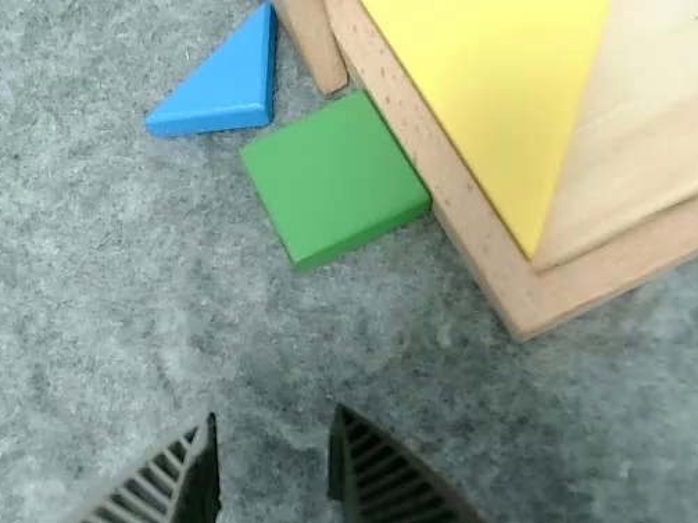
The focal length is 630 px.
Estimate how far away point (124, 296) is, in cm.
16.3
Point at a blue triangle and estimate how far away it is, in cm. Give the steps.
Pixel: (221, 90)
Endpoints: (202, 61), (266, 125)
Apparent size = √((266 − 202)² + (125 − 61)²) = 91 px
Real size ≈ 2.5 cm
Distance = focal length × real size / apparent size = 630 × 2.5 / 91 = 17.3 cm
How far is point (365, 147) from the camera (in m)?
0.149
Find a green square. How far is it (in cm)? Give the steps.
Pixel: (335, 179)
Endpoints: (267, 212), (400, 146)
Apparent size = √((400 − 267)² + (212 − 146)²) = 148 px
Real size ≈ 3.4 cm
Distance = focal length × real size / apparent size = 630 × 3.4 / 148 = 14.5 cm
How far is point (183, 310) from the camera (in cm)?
16.1
